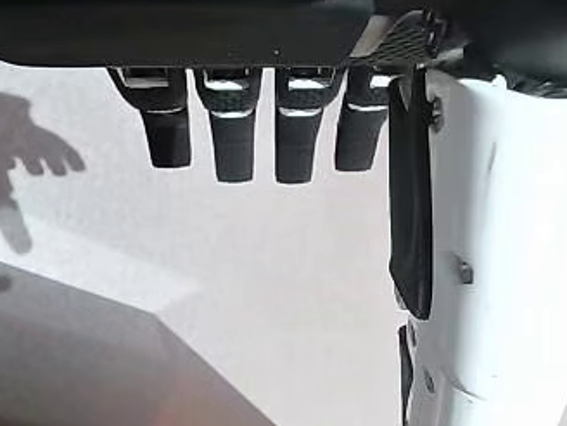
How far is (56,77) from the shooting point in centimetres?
50.3

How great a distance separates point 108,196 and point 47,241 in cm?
7.0

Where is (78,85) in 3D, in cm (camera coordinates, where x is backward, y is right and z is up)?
(-51.7, -19.1, 11.8)

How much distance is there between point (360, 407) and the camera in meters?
0.79

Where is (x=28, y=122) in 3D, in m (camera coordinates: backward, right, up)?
(-0.491, -0.225, 0.080)

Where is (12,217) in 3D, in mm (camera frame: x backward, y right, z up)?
(-488, -238, -4)

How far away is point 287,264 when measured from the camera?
0.69 m

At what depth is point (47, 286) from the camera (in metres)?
0.47

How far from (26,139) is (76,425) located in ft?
1.06

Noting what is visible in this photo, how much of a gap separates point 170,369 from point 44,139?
243 millimetres

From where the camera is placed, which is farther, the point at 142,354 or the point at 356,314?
the point at 356,314

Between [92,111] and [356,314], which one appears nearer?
[92,111]

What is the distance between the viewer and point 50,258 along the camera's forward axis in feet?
1.67

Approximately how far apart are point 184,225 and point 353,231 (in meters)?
0.26

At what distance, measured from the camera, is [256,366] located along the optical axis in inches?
26.37

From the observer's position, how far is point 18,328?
13.02 inches

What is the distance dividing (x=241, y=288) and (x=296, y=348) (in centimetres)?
12.2

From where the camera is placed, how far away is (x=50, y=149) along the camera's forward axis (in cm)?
50.4

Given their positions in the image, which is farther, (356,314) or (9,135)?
(356,314)

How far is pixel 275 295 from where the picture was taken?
682 millimetres

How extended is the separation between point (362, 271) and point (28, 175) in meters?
0.45
